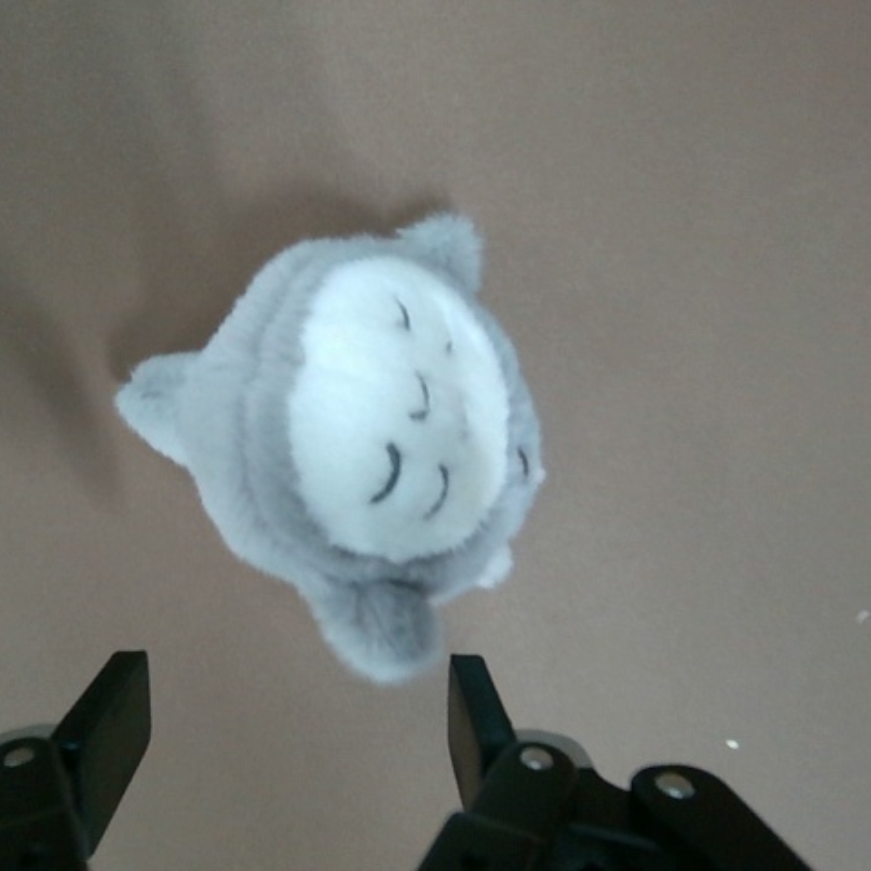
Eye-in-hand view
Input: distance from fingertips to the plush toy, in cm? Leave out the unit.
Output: 6.9
